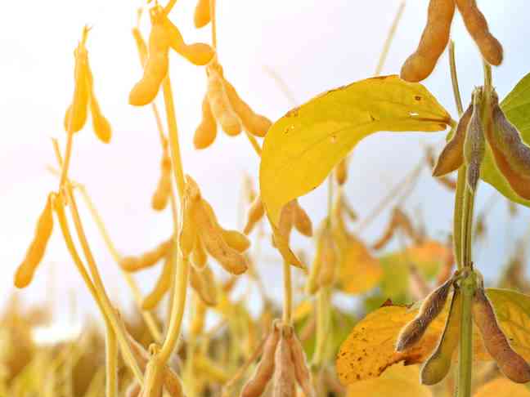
Compute the depth of the fuzzy soybean pod seen at (474, 142) in camera coordinates. In inches, please.
21.2

What's the distance from my viewpoint to the drooping pod seen at (518, 153)? In inches, please.
21.6

Estimate the camera's range to point (281, 381). In inches, please.
28.5

What depth would a depth sensor at the camera report for point (276, 188)? In inches, please.
25.5

Guess how far point (515, 170) is from the lens. In inches, please.
21.7

What's the camera depth reading for point (373, 362)? In inches, please.
29.0

Calculate the distance from the drooping pod seen at (518, 153) to the fuzzy soybean pod seen at (474, 142). In inches, please.
0.8

